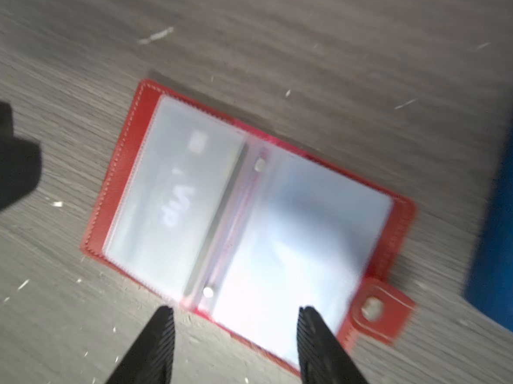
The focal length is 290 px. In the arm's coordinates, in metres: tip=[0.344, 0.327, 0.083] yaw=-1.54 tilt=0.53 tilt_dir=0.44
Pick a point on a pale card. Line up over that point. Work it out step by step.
Pale card: pixel (307, 234)
Where the gripper would land: (263, 254)
Gap right in the image ≈ 0.023 m
Gap up in the image ≈ 0.011 m
Image right, in the arm's axes = (cos(yaw), sin(yaw)) = (cos(-1.54), sin(-1.54)) = (0.031, -1.000)
Image up, in the arm's axes = (-sin(yaw), cos(yaw)) = (1.000, 0.031)
Move = gap right × image right + gap up × image up = 0.023 × (0.031, -1.000) + 0.011 × (1.000, 0.031) = (0.012, -0.023) m
New position = tip + move = (0.344, 0.327) + (0.012, -0.023) = (0.356, 0.304) m
Length of the move = √(0.012² + (-0.023)²) = 0.026 m
Lined up before the move (within 0.02 m)? 0.026 ≥ 0.02, so no
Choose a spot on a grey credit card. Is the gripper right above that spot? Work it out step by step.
Grey credit card: pixel (175, 197)
Where the gripper would land: (263, 254)
Gap right in the image ≈ -0.050 m
Gap up in the image ≈ 0.029 m
Image right, in the arm's axes = (cos(yaw), sin(yaw)) = (cos(-1.54), sin(-1.54)) = (0.031, -1.000)
Image up, in the arm's axes = (-sin(yaw), cos(yaw)) = (1.000, 0.031)
Move = gap right × image right + gap up × image up = -0.050 × (0.031, -1.000) + 0.029 × (1.000, 0.031) = (0.027, 0.051) m
New position = tip + move = (0.344, 0.327) + (0.027, 0.051) = (0.371, 0.378) m
Length of the move = √(0.027² + 0.051²) = 0.058 m
Lined up (within 0.02 m)? 0.058 ≥ 0.02, so no
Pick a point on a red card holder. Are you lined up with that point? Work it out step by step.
Red card holder: pixel (126, 143)
Where the gripper would land: (263, 254)
Gap right in the image ≈ -0.080 m
Gap up in the image ≈ 0.057 m
Image right, in the arm's axes = (cos(yaw), sin(yaw)) = (cos(-1.54), sin(-1.54)) = (0.031, -1.000)
Image up, in the arm's axes = (-sin(yaw), cos(yaw)) = (1.000, 0.031)
Move = gap right × image right + gap up × image up = -0.080 × (0.031, -1.000) + 0.057 × (1.000, 0.031) = (0.055, 0.082) m
New position = tip + move = (0.344, 0.327) + (0.055, 0.082) = (0.399, 0.409) m
Length of the move = √(0.055² + 0.082²) = 0.099 m
Lined up (within 0.02 m)? 0.099 ≥ 0.02, so no
